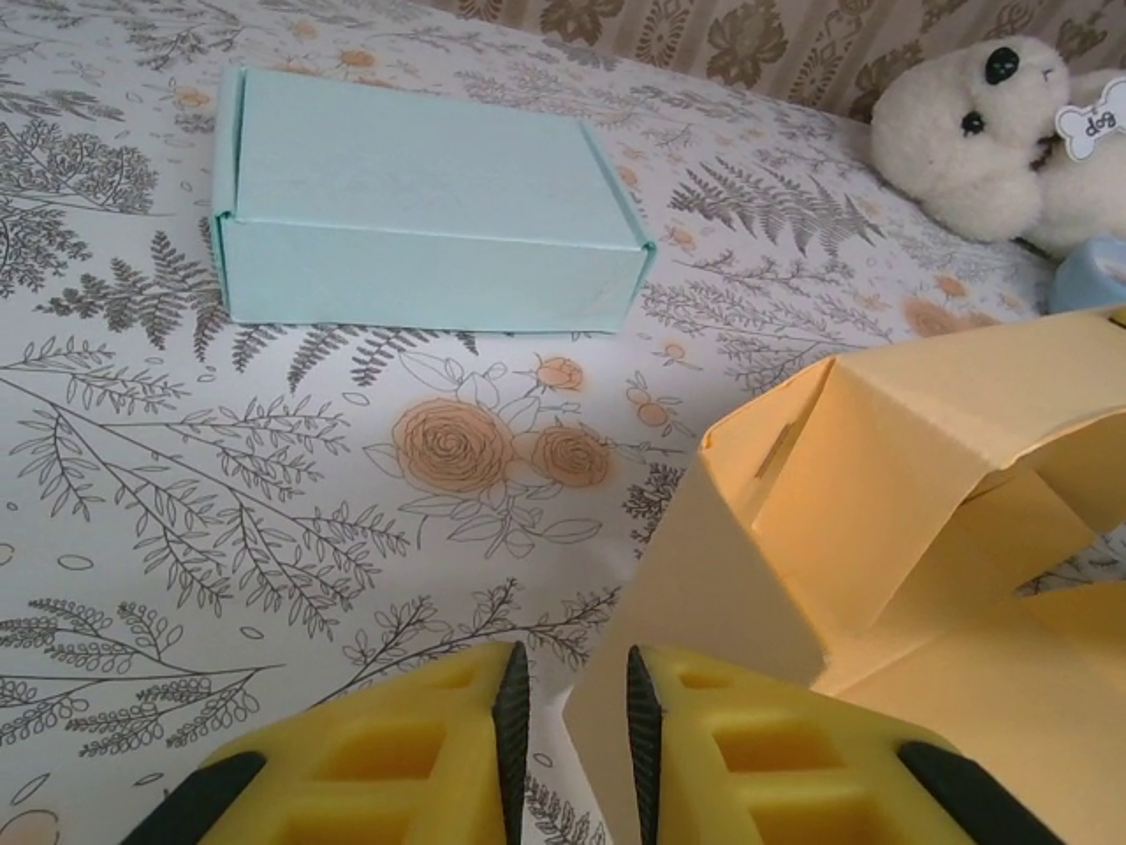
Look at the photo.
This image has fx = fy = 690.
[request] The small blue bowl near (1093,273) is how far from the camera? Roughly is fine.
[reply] 40 centimetres
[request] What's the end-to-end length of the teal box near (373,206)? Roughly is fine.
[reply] 15 centimetres
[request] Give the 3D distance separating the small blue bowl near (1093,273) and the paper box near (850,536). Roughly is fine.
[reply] 38 centimetres
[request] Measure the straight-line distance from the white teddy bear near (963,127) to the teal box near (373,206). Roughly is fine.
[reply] 40 centimetres
